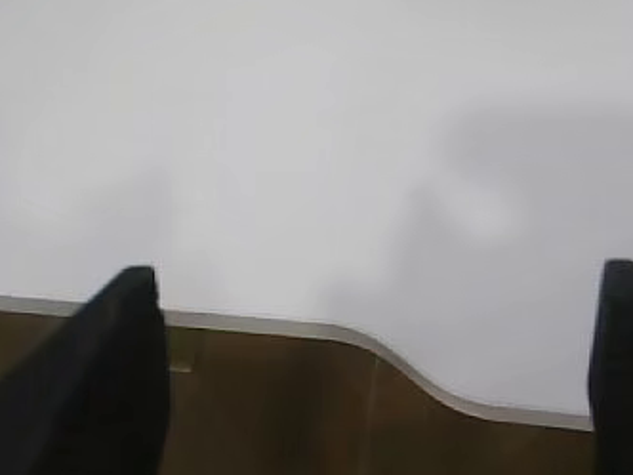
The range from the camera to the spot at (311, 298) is 376 millimetres.
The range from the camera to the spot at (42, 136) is 436 millimetres.
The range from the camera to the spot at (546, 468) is 1148 millimetres.
